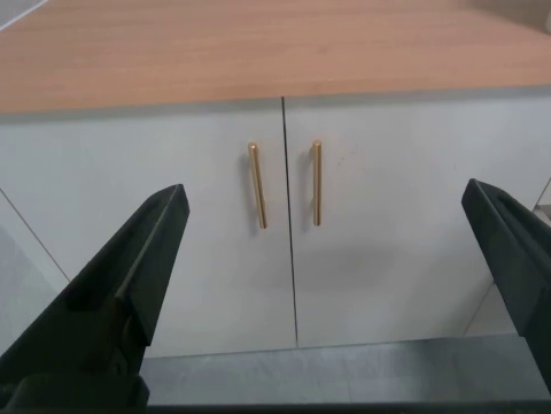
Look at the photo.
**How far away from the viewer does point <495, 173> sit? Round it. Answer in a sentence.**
I'd say 0.54 m.

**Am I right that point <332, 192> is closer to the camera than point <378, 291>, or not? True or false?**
true

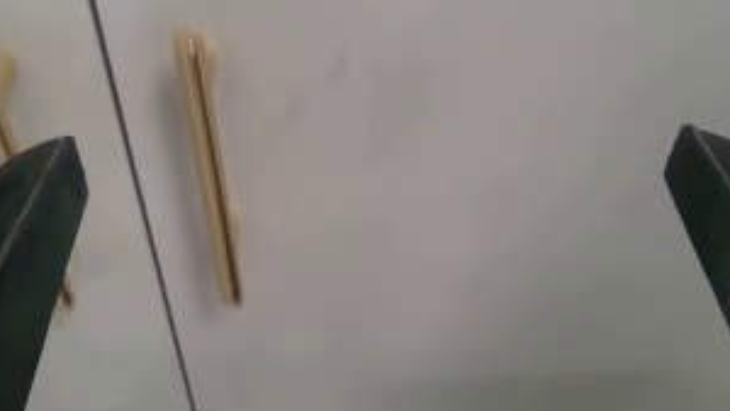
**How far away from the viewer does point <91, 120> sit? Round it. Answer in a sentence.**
I'd say 0.32 m.

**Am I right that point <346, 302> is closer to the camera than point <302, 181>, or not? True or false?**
false

